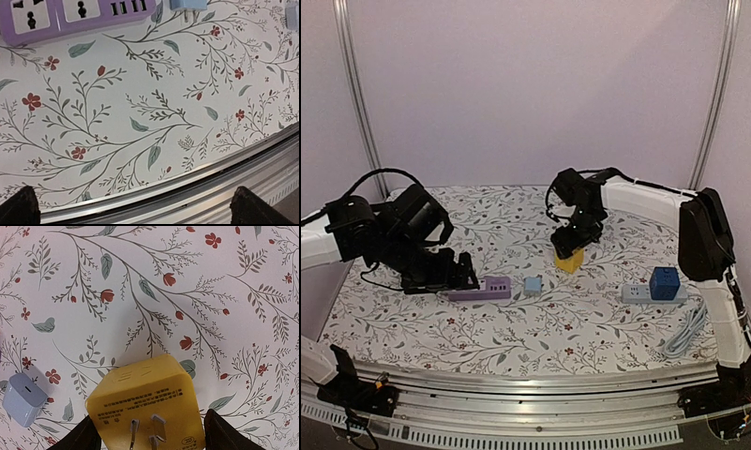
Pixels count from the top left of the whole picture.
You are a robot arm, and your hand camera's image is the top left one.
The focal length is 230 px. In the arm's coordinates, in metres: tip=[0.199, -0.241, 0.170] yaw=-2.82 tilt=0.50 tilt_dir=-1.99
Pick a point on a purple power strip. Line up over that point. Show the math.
Purple power strip: pixel (77, 5)
Spot straight below the gripper: (82, 120)
Error right in the image ≈ -0.007 m
Error up in the image ≈ 0.118 m
Image right, in the arm's axes = (cos(yaw), sin(yaw)) = (cos(-2.82), sin(-2.82)) = (-0.949, -0.316)
Image up, in the arm's axes = (-sin(yaw), cos(yaw)) = (0.316, -0.949)
Move = error right × image right + error up × image up = -0.007 × (-0.949, -0.316) + 0.118 × (0.316, -0.949) = (0.044, -0.110) m
New position = tip + move = (0.199, -0.241) + (0.044, -0.110) = (0.243, -0.351) m
Length of the move = √(0.044² + (-0.110)²) = 0.118 m
Lined up before moving (within 0.02 m)? 0.118 ≥ 0.02, so no
